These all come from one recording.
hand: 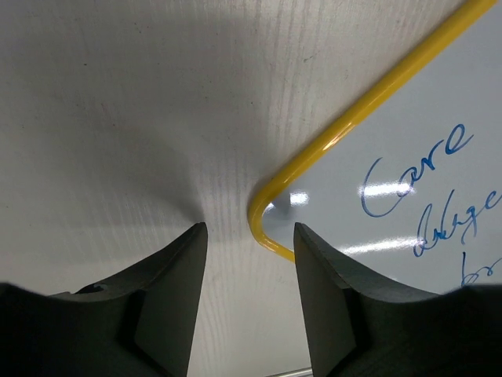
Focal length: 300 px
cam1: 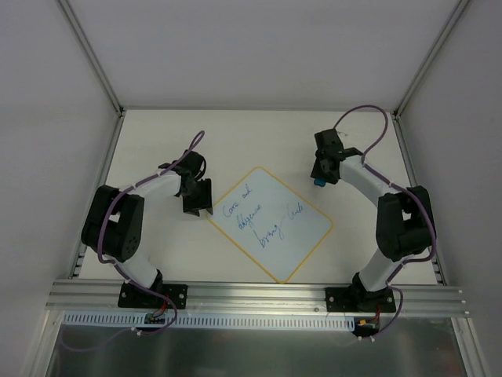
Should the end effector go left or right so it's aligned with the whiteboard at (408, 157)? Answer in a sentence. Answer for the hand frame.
The whiteboard at (408, 157) is positioned to the gripper's right.
